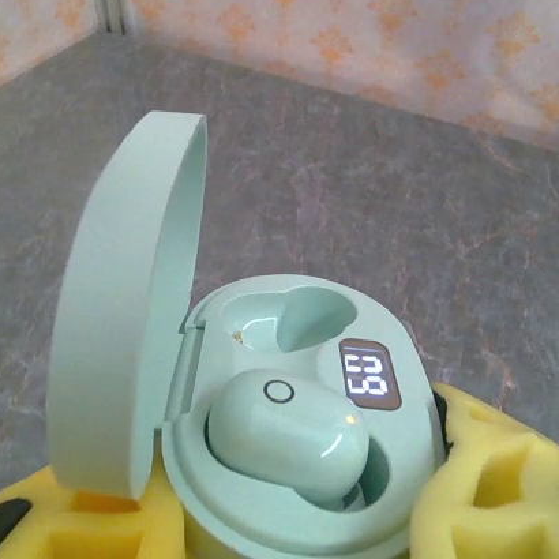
Q: If the frame stays fixed, which way must the picture move to put the mint-green charging case at x=138, y=368 in the centre, left or right?
A: right
Q: To put a marker next to the small display at x=368, y=371 on the side farthest from the earbud at x=284, y=430, should it go on the left or right of the small display at x=368, y=371 in the photo?
A: right
Q: Dragging the small display at x=368, y=371 to the left in the image: toward the centre or away from the centre?
A: toward the centre
Q: To get rid of the part of the mint-green charging case at x=138, y=368 with a single half-width crop, which side should I cut away, left or right?
A: left
